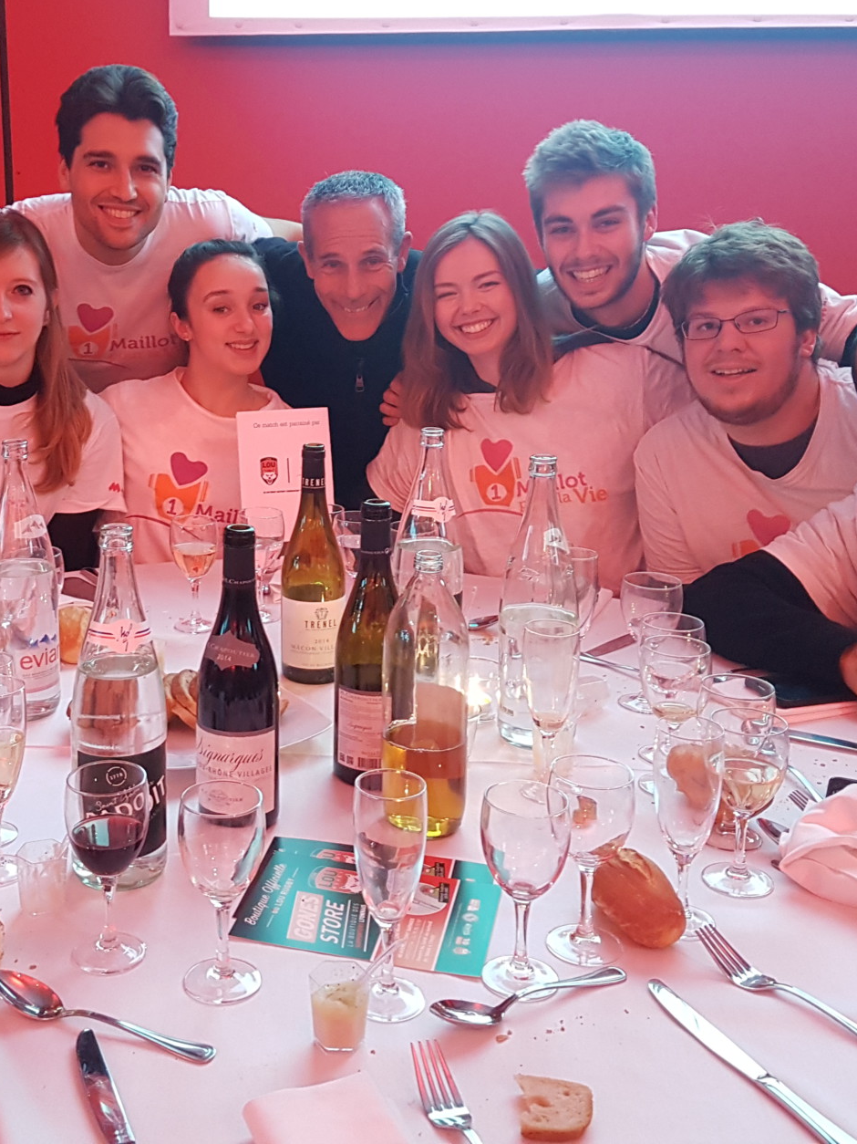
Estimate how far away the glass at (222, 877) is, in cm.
111.2
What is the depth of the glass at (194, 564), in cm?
200.9
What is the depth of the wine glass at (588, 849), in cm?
117.4
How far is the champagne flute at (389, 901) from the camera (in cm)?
108.6
